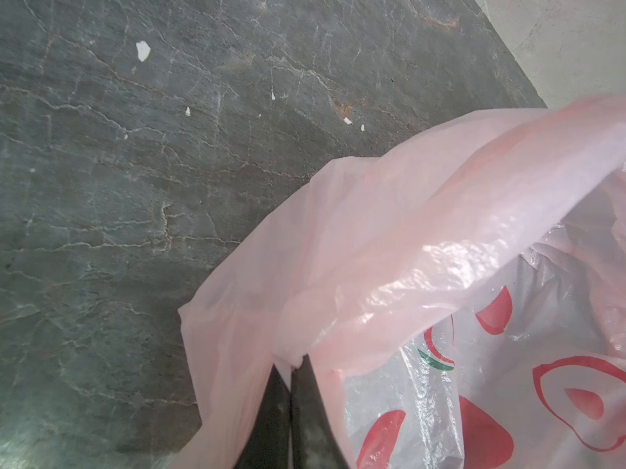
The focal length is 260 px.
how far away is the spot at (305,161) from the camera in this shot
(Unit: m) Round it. 0.17 m
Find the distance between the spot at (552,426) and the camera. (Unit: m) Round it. 0.19 m
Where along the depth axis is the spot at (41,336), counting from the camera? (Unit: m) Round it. 0.09 m
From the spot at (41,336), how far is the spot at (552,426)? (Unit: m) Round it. 0.29 m
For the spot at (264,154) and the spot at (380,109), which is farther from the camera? The spot at (380,109)
